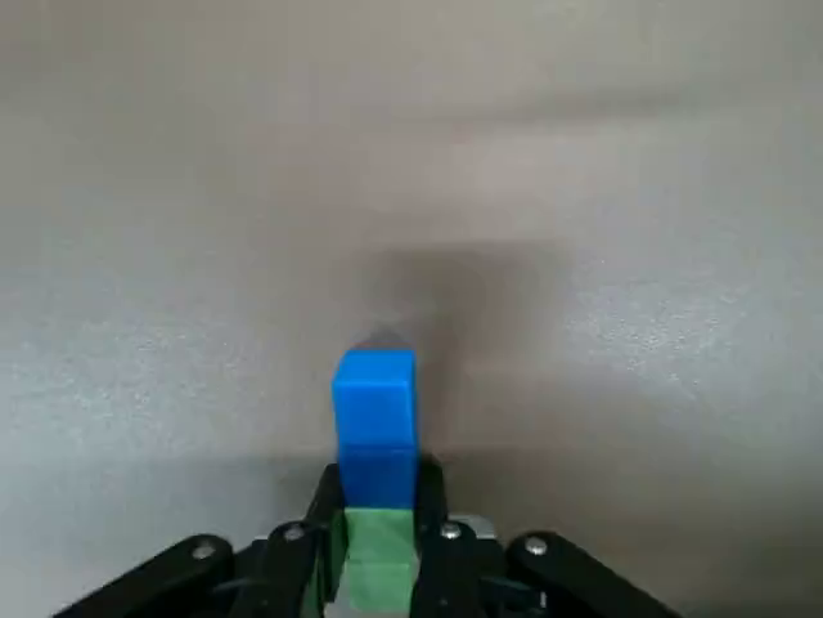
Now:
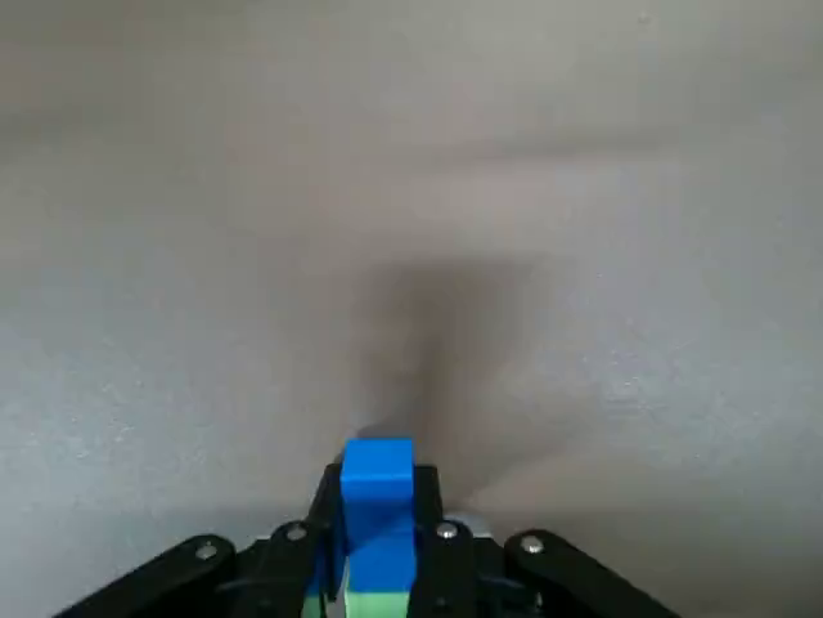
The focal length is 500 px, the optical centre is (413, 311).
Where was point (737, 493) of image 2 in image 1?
[723, 379]
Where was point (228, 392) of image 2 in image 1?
[161, 270]
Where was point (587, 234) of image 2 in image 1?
[553, 71]
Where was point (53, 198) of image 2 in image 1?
out of view
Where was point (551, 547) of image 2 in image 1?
on the gripper
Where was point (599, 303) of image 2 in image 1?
[569, 156]
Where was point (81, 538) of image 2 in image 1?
[27, 433]
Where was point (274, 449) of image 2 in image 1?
[216, 335]
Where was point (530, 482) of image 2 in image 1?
[494, 368]
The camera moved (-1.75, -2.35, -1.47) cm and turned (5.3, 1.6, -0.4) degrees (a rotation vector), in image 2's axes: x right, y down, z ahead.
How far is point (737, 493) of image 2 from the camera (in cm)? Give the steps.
In image 1: (723, 379)
Lens distortion: small
Corrected for the turn = (723, 379) rotated by (-5.3, -1.6, 0.4) degrees = (708, 427)
Disparity in y = 427 - 493 = -66 px
Pixels from centre = 427 - 311 = 116 px
Depth = (focal length · move down - pixels from centre · move ahead) / disparity = (500 · (-2.35) - 116 · (-1.47)) / (-66) = (-1175 - (-170.52)) / (-66) = -1004.48 / (-66) = 15.2 cm
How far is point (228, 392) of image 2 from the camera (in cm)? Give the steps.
In image 1: (161, 270)
Lens distortion: small
Corrected for the turn = (161, 270) rotated by (-5.3, -1.6, 0.4) degrees = (144, 314)
Disparity in x = 144 - 228 = -84 px
Pixels from centre = 144 - 413 = -269 px
Depth = (focal length · move right - pixels from centre · move ahead) / disparity = (500 · (-1.75) - (-269) · (-1.47)) / (-84) = (-875 - 395.43) / (-84) = -1270.43 / (-84) = 15.1 cm
